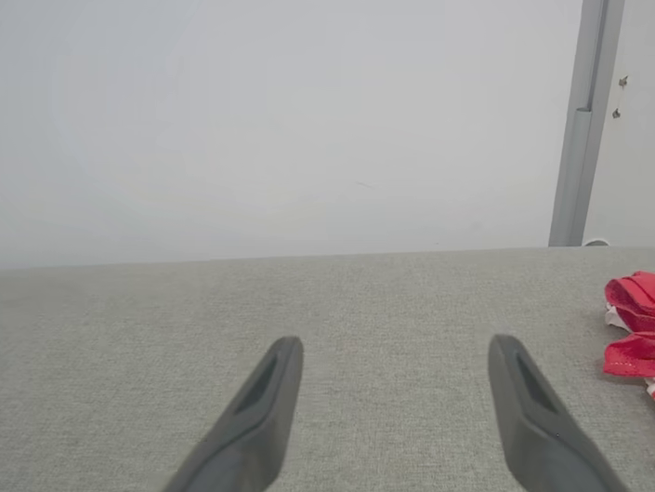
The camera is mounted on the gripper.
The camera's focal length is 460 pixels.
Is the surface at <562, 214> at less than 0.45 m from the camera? nope
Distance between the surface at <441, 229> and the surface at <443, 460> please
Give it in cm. 43.6 cm
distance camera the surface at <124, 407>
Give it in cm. 29.3 cm
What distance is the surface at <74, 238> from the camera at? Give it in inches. 26.9 in
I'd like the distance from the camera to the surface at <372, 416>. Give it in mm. 259 mm
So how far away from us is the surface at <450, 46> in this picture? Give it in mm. 535 mm
